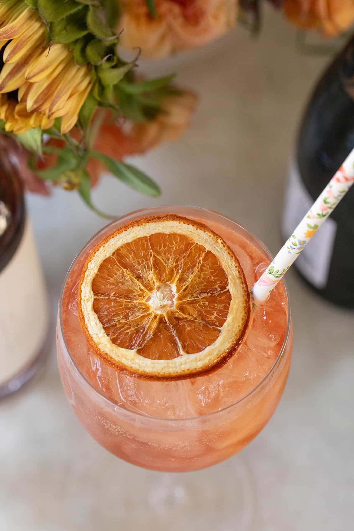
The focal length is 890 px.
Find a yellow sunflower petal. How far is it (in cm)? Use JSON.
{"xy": [45, 88], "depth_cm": 31.9}
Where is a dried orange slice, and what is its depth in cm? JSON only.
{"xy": [163, 299], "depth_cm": 32.0}
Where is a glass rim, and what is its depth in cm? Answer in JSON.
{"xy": [166, 418], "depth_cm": 31.7}
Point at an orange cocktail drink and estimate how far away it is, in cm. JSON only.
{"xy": [187, 334], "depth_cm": 31.5}
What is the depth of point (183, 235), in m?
0.324
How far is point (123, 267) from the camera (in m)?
0.323
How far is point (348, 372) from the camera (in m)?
0.470
